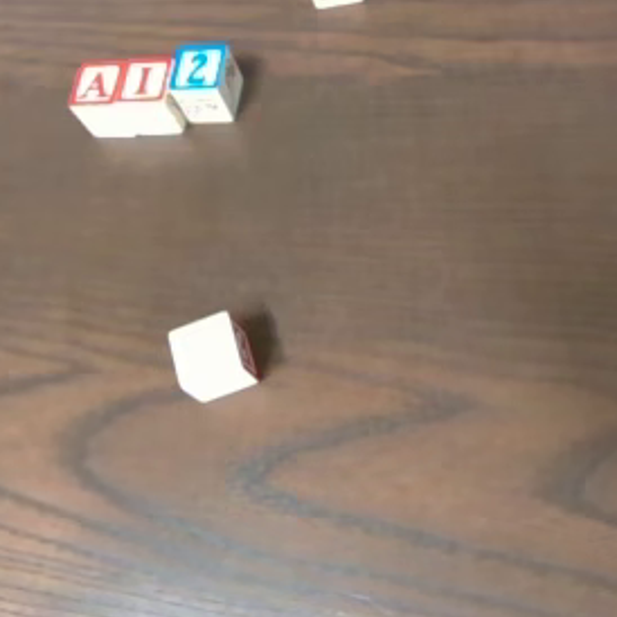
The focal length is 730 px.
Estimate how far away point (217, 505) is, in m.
0.344
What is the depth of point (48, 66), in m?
0.469
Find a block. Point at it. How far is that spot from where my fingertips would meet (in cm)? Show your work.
Where the fingertips would meet: at (288, 611), depth ≈ 9.5 cm
Block: at (210, 343), depth ≈ 33.9 cm
Forward = object depth - fingertip depth = 33.9 - 9.5 = 24.4 cm
Right of the fingertips ≈ -3.7 cm
Down from the fingertips ≈ -3.5 cm
Distance = √(forward² + right² + down²) = √(24.4² + (-3.7)² + (-3.5)²) = 24.9 cm
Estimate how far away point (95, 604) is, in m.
0.345
